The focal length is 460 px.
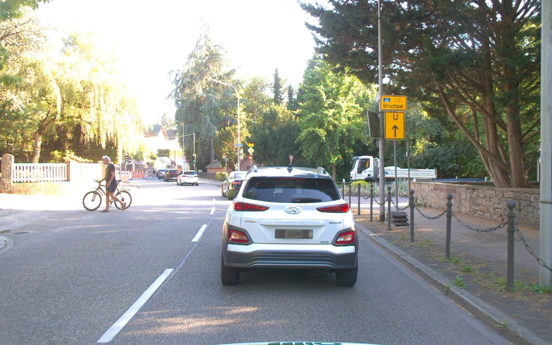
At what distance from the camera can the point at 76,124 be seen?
29245 mm

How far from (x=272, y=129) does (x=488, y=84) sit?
39319mm

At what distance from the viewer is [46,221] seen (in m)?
13.4

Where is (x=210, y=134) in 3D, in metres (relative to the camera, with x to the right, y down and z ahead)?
(-10.94, -5.16, 72.23)

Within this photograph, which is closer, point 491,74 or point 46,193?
point 491,74

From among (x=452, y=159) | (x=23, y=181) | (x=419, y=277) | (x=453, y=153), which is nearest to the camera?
(x=419, y=277)

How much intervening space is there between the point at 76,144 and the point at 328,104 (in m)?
28.1

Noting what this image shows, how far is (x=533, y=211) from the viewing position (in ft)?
36.8

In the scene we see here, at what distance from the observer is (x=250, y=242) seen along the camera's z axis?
17.9 feet

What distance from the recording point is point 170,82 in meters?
74.0

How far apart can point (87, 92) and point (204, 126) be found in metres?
50.6

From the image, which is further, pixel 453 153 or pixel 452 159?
pixel 452 159

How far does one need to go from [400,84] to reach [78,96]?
15385 millimetres

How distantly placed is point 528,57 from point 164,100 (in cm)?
7175

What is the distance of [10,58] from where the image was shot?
11538mm

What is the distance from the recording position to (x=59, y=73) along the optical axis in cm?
2246

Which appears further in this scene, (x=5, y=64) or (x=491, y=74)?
(x=491, y=74)

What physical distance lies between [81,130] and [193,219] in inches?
778

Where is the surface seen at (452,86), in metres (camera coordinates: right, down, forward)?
(6.00, -2.77, 16.24)

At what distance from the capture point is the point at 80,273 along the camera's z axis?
685cm

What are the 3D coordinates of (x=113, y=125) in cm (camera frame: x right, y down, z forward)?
(-859, -218, 2382)

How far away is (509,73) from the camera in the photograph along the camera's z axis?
44.9 feet

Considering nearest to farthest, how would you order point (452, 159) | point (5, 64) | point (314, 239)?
1. point (314, 239)
2. point (5, 64)
3. point (452, 159)
